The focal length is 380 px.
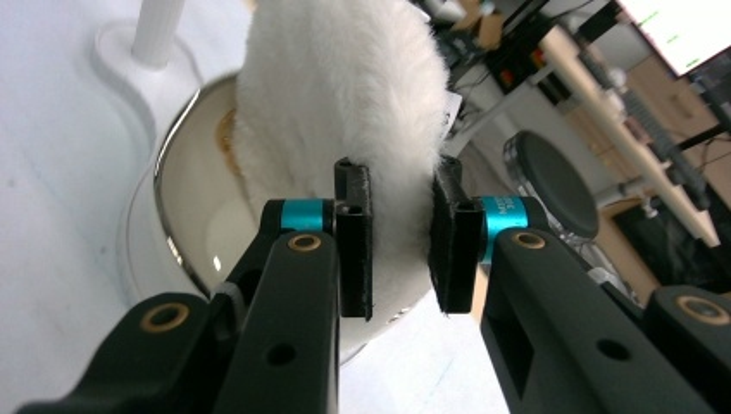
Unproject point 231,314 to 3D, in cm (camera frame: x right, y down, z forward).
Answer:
(-2.3, 1.9, 6.6)

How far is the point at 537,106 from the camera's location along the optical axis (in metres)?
1.556

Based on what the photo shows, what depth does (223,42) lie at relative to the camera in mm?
297

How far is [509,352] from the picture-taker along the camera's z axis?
0.072 m

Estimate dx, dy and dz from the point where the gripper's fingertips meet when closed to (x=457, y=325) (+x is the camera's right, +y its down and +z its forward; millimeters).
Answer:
(65, 88, 186)

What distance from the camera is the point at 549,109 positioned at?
1.535 m

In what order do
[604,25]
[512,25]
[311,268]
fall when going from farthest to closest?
[512,25]
[604,25]
[311,268]

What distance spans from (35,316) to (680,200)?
137.0 cm

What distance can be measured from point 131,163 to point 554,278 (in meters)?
0.222

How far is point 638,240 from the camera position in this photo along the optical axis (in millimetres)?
2146

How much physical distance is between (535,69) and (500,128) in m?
0.520

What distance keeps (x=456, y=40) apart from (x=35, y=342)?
5.254 feet

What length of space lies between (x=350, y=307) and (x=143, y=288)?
12.7 cm

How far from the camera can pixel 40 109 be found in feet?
0.639

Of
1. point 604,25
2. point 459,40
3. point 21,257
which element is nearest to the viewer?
point 21,257

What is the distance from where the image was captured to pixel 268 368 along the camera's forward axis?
47 mm

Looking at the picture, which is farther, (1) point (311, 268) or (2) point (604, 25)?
(2) point (604, 25)

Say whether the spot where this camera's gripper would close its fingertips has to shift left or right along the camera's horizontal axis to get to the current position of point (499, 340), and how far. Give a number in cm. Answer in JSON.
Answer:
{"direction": "right", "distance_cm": 1.8}

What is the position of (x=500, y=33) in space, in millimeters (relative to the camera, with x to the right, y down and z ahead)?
(866, -1101, 2375)

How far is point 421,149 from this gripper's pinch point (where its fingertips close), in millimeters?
25

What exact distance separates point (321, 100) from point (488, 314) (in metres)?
0.085

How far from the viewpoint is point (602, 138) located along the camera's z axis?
5.057 feet

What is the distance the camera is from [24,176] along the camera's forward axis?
17.7 cm

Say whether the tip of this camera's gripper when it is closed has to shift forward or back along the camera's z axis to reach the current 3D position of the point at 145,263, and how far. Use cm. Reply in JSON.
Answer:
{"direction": "forward", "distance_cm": 6.5}

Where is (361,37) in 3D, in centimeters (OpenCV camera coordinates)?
(-0.1, -5.1, 11.3)

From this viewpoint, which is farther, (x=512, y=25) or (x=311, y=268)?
(x=512, y=25)

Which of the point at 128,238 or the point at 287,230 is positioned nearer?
the point at 287,230
